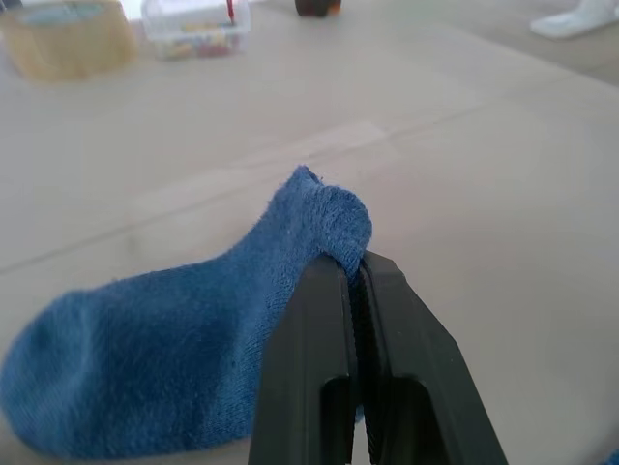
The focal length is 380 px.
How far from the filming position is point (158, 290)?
0.452ft

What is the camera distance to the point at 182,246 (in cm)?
19.6

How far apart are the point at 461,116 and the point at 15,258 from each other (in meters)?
0.30

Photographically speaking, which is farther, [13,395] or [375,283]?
[13,395]

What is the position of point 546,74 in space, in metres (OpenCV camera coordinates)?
(0.215, -0.146, 0.341)

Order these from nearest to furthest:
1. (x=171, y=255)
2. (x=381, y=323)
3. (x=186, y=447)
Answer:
(x=381, y=323) < (x=186, y=447) < (x=171, y=255)

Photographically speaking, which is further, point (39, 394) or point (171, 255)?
point (171, 255)

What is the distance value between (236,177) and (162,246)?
0.217 feet

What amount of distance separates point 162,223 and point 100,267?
3.9 cm

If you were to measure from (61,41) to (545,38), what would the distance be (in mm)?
492

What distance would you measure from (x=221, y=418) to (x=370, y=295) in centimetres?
7.0

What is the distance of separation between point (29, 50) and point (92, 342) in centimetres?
37.0

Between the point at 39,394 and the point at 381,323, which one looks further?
the point at 39,394

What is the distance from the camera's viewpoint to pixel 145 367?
0.12 metres

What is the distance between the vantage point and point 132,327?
4.79 inches

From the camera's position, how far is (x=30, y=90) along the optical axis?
346mm

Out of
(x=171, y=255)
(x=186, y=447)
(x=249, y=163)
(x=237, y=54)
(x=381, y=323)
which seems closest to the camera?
(x=381, y=323)

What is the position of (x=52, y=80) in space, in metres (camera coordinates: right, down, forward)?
(-0.249, -0.149, 0.363)

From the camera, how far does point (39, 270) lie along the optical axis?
0.19 meters

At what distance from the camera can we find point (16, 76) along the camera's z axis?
371 mm

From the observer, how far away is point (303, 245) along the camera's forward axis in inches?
4.00

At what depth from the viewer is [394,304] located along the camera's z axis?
71mm

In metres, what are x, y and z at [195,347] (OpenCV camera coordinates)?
(-0.038, 0.037, 0.125)
